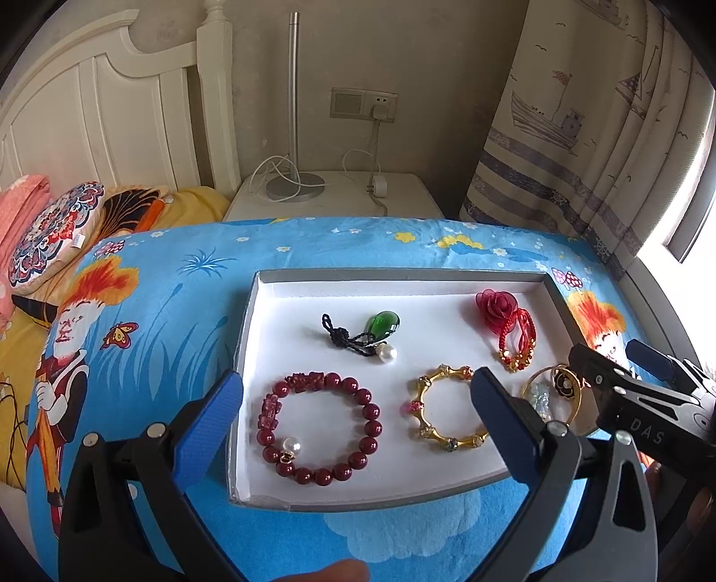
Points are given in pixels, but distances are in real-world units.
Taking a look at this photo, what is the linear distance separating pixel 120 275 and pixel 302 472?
0.928 feet

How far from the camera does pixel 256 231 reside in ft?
0.953

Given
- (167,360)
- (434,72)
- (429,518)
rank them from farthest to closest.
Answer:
(434,72), (167,360), (429,518)

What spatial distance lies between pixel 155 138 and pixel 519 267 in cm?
90.0

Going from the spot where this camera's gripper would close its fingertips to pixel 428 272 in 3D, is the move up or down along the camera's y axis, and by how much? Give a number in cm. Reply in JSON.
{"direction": "up", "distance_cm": 5.4}

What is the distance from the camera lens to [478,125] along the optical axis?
66.4cm

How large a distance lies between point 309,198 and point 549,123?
1.874 ft

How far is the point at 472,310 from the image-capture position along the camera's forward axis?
9.58 inches

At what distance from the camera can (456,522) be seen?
0.412ft

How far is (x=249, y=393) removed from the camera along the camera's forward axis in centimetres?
17.0

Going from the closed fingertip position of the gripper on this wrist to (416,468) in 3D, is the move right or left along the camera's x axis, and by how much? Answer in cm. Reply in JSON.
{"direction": "right", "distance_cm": 3.9}

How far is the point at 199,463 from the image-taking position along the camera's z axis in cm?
6.6

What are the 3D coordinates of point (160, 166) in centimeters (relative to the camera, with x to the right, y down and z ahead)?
(-57.6, -37.5, 59.7)

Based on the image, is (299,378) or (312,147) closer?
(299,378)

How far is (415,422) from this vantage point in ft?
0.566

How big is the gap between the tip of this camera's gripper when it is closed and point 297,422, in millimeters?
71

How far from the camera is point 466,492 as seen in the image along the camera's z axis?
139mm

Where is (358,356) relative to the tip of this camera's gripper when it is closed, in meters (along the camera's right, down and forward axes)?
(0.001, 0.012, 0.074)

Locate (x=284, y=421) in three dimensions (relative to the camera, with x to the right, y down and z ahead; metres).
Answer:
(-0.047, 0.083, 0.164)

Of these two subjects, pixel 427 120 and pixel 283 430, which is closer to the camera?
pixel 283 430

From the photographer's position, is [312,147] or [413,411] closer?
[413,411]

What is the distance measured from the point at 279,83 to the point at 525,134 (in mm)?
595

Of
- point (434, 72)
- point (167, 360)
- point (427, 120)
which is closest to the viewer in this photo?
point (167, 360)

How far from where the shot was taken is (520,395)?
0.617ft

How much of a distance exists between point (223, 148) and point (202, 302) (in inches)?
22.71

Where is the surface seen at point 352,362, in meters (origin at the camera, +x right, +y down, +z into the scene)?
(-0.003, 0.050, 0.201)

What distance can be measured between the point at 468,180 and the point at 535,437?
2.990ft
